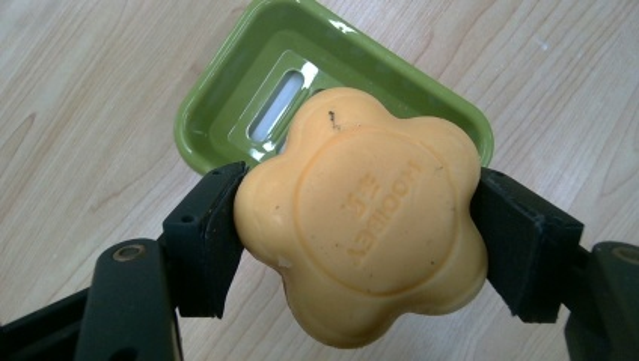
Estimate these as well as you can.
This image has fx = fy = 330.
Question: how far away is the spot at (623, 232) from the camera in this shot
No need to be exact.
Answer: Depth: 7 inches.

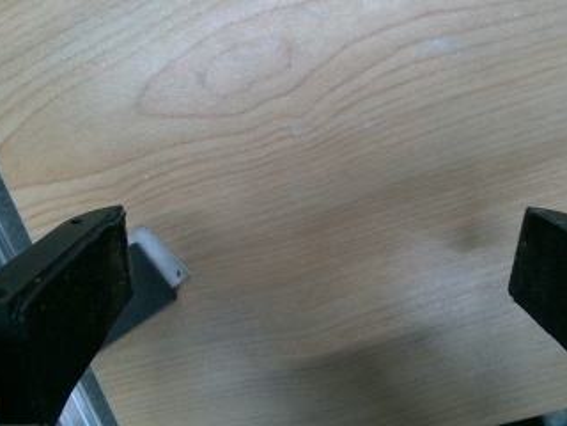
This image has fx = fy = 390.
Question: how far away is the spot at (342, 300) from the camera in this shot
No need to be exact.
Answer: Depth: 4 inches.

